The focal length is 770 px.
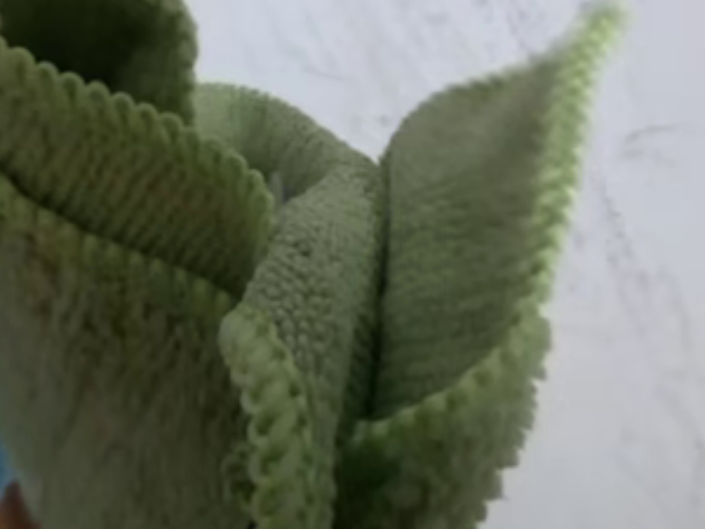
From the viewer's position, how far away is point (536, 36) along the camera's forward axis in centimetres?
24.0

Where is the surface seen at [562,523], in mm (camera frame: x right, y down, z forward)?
(122, 150, 449)

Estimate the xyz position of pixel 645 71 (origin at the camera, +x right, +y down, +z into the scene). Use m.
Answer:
(0.090, -0.060, 0.241)

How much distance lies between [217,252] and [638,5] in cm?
17.2

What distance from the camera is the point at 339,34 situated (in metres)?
0.25

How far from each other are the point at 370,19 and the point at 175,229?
16.1 cm

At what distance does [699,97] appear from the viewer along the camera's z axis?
24.3 centimetres

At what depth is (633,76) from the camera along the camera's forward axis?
243 mm

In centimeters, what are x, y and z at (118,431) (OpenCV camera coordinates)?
(-3.3, 2.4, 10.6)

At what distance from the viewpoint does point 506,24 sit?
23.9 centimetres

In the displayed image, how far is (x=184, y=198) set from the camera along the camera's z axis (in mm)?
106

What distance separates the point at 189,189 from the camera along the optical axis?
4.16 inches

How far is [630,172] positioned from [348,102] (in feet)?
0.33

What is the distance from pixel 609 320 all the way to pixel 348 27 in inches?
6.50

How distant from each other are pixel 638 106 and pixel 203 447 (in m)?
0.20

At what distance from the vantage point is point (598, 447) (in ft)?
1.27

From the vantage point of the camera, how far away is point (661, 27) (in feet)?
0.75

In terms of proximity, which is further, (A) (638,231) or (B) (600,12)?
(A) (638,231)

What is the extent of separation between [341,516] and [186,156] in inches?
2.12
